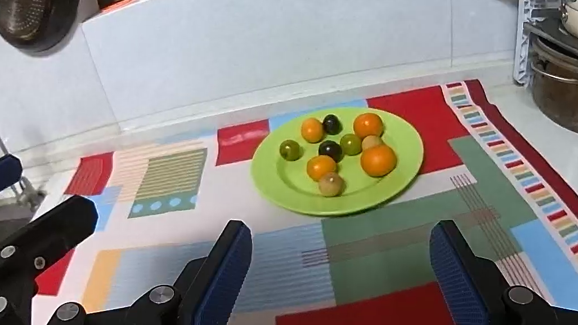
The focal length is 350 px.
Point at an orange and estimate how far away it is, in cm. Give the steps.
Position in the image: (377, 160)
Endpoints: (361, 166), (395, 155)
Span in pixels = √((395 - 361)² + (166 - 155)²) = 36 px
Real span ≈ 4.2 cm
Distance = focal length · real span / span in pixels = 350 · 4.2 / 36 = 40.8 cm
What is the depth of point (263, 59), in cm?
51.2
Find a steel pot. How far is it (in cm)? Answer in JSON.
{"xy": [574, 94], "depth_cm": 41.3}
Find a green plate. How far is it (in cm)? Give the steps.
Position in the image: (280, 181)
Endpoints: (252, 177), (422, 146)
Span in pixels = √((422 - 252)² + (177 - 146)²) = 173 px
Real span ≈ 21.8 cm
Distance = focal length · real span / span in pixels = 350 · 21.8 / 173 = 44.1 cm
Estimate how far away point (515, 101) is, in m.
0.53
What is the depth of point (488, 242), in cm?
31.2
